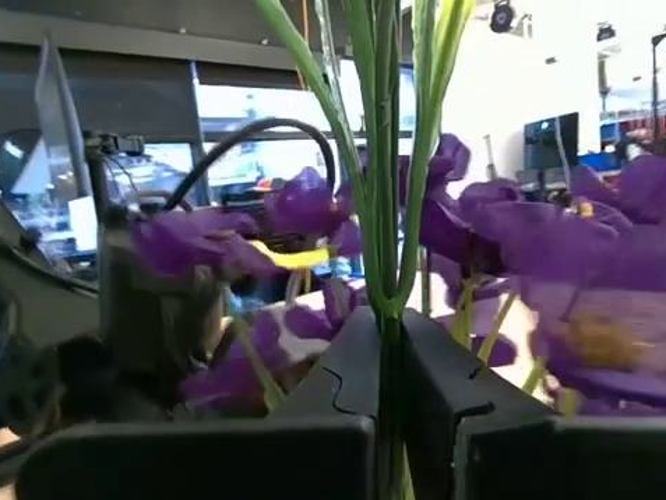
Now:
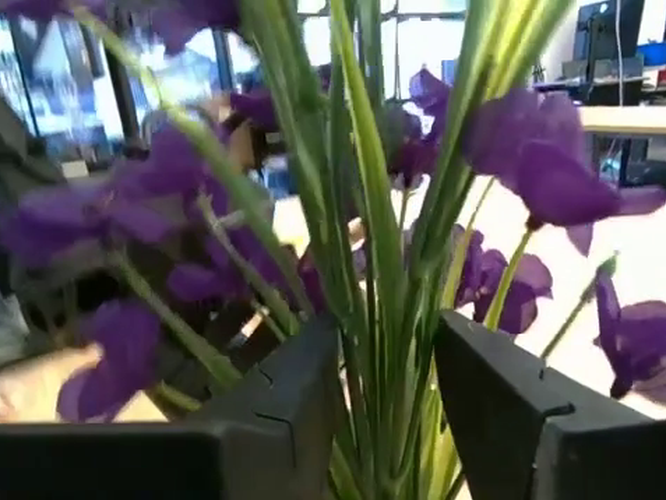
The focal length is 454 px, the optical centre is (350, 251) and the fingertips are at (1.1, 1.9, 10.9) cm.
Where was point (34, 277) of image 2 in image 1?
[14, 361]
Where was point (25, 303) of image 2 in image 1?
[4, 396]
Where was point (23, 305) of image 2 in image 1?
out of view
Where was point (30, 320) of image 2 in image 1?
[5, 413]
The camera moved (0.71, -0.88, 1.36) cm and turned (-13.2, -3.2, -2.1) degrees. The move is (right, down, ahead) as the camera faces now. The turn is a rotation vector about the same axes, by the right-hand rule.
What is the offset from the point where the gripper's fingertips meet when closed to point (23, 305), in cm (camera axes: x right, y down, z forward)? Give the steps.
In image 1: out of view, so can't triangulate
Depth by eye ≈ 24.5 cm
Right of the camera ≈ -17.9 cm
Down from the camera ≈ 2.9 cm
From the fingertips = (right, down, depth) − fingertips = (-17.9, 2.9, 24.5) − (1.1, 1.9, 10.9) = (-19.0, 1.0, 13.6) cm
Would the fingertips close on that exact spot? no
